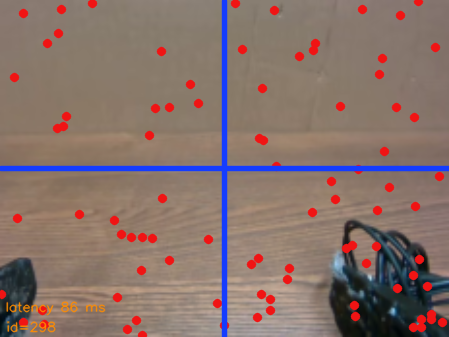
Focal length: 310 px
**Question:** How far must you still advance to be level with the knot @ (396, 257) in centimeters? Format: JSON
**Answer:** {"result_cm": 10.5}

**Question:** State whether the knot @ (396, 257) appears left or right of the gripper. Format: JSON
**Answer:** {"result": "right"}

